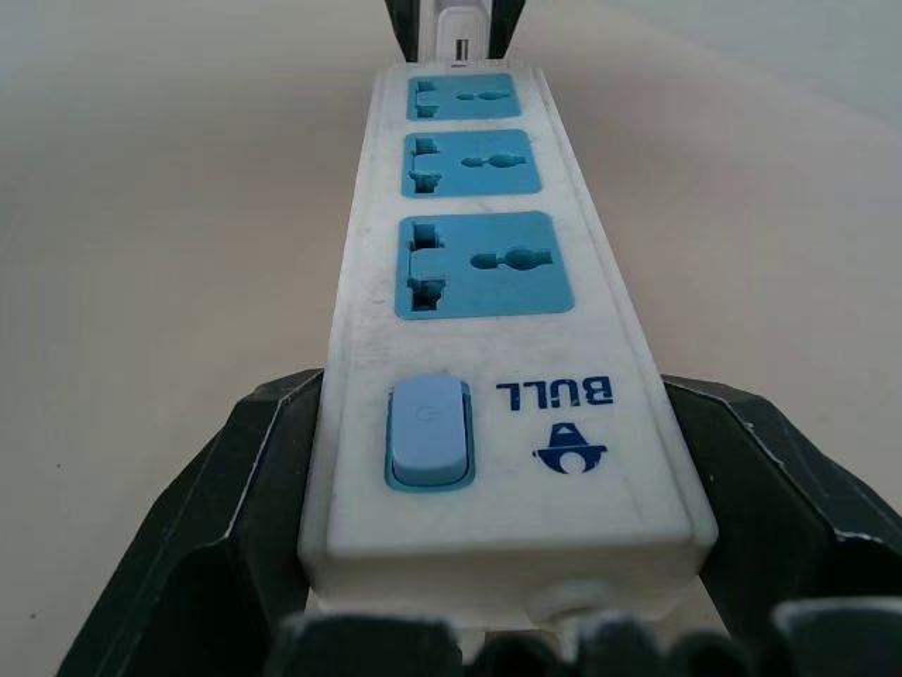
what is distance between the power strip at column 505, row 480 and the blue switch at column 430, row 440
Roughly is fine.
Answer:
Around 0.01 metres.
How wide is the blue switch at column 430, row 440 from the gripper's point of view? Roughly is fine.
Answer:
0.01 metres wide.
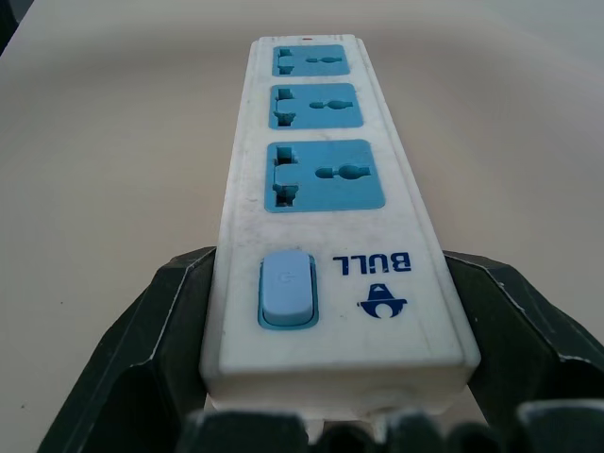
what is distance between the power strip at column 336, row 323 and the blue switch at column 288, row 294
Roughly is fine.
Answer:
Around 0.01 metres.
